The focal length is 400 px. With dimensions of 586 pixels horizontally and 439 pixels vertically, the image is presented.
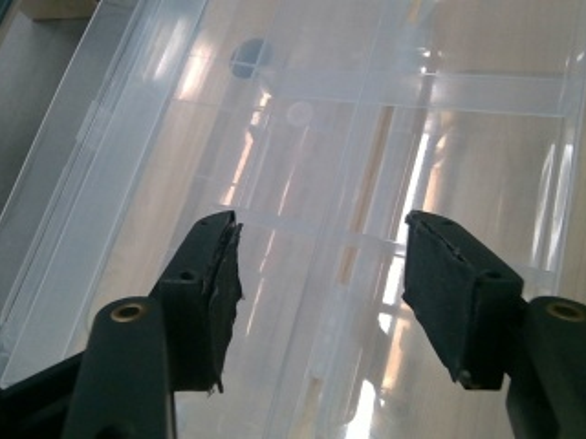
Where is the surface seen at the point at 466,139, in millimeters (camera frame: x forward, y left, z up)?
(323, -139, 64)

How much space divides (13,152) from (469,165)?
163.0 centimetres

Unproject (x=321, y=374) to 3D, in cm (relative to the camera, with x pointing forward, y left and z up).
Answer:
(30.6, -2.2, -11.9)

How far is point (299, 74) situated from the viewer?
395 millimetres

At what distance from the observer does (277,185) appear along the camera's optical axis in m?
0.37

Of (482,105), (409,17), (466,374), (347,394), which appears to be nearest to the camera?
(466,374)

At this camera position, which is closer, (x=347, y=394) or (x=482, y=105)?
(x=347, y=394)

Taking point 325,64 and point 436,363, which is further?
point 325,64

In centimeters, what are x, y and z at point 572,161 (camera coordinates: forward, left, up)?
(29.3, -20.3, 4.2)

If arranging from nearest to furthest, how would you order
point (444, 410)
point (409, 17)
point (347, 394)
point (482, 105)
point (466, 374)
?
point (466, 374) < point (444, 410) < point (347, 394) < point (482, 105) < point (409, 17)

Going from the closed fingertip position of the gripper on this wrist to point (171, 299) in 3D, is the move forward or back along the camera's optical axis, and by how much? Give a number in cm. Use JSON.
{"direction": "back", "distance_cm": 4.0}

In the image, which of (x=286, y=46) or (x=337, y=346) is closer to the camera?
(x=337, y=346)

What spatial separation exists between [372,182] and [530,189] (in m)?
0.12

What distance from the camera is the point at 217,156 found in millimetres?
398

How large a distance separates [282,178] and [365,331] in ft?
0.50

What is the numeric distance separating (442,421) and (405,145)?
21.2cm

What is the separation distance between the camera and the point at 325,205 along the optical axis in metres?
0.34

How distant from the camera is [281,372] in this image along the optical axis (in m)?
0.32

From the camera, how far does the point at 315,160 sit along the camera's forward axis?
36.1cm

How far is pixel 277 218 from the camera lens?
356mm

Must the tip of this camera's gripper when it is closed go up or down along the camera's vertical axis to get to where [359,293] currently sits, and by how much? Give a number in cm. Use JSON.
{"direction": "down", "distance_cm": 5.2}

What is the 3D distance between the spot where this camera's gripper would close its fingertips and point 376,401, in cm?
22.2

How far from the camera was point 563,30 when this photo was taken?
0.32m

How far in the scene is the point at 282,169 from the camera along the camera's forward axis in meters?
0.37

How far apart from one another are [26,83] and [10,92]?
0.284ft

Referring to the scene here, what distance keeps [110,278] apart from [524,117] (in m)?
0.40

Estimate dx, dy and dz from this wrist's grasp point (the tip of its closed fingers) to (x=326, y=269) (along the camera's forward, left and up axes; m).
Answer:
(0.216, -0.020, -0.035)
